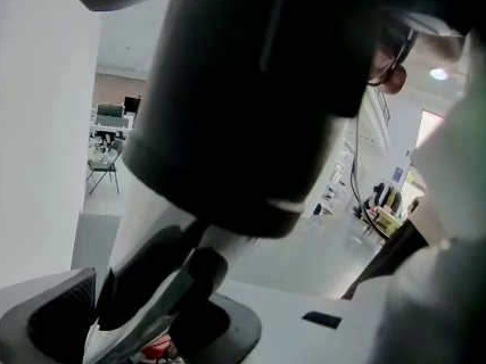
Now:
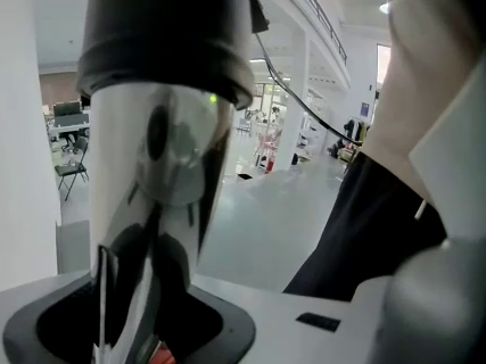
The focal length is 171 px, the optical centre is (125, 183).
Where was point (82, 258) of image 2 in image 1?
[96, 248]
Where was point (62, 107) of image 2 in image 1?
[105, 107]
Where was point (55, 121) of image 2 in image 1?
[96, 118]
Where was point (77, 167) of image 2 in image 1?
[109, 166]
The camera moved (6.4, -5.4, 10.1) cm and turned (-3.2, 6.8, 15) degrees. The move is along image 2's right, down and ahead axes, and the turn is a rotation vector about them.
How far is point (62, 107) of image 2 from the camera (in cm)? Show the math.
In image 1: (105, 107)
Lens distortion: too large to triangulate
Estimated depth: about 356.6 cm
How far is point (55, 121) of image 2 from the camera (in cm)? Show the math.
In image 1: (96, 118)
Lens distortion: too large to triangulate
Estimated depth: about 355.1 cm
